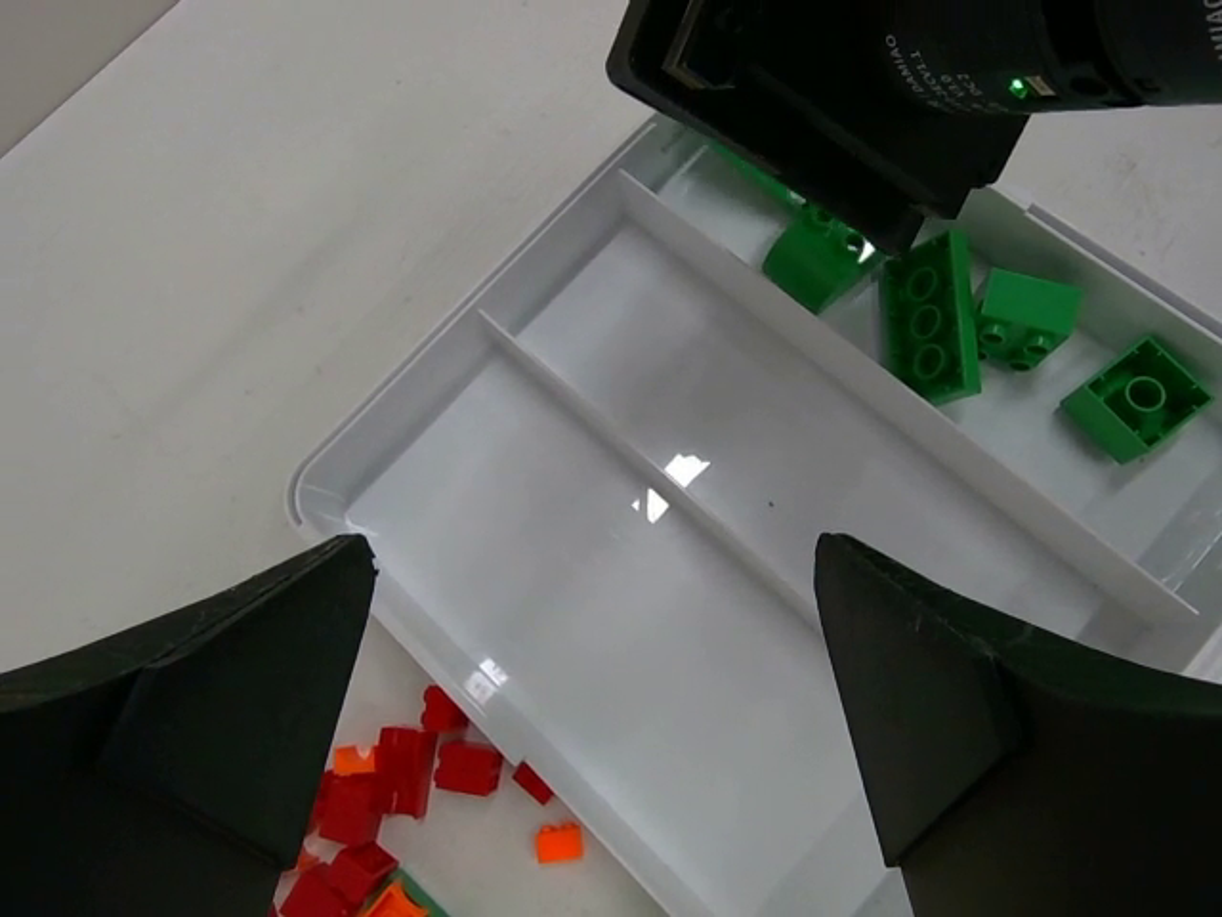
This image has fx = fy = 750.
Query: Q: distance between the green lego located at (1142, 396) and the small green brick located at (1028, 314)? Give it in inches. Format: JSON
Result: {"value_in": 2.1}
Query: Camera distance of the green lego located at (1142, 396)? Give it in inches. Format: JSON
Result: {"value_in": 10.6}
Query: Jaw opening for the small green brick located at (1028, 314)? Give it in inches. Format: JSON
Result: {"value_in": 1.2}
